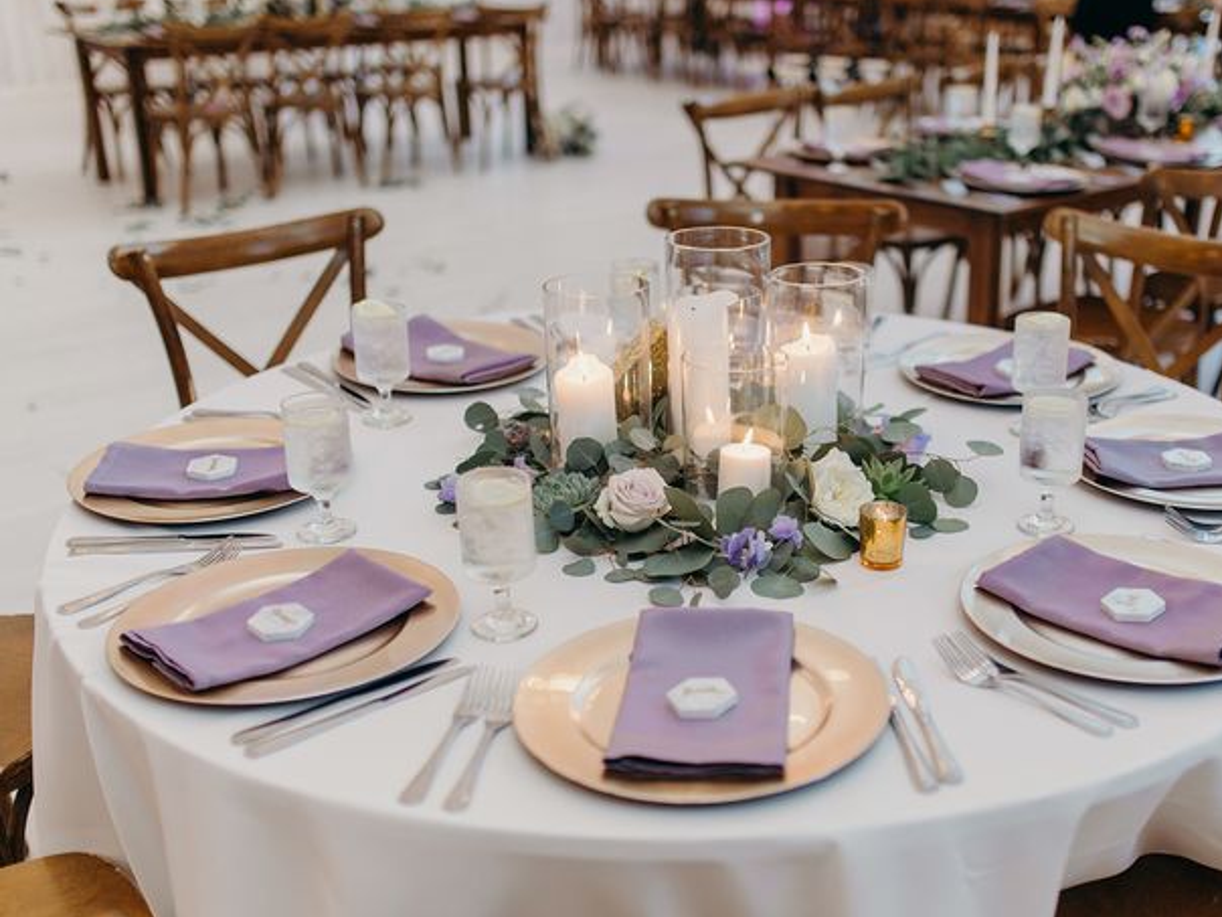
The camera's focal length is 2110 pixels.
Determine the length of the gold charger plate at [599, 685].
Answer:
1.1 feet
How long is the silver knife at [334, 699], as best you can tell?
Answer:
0.7 feet
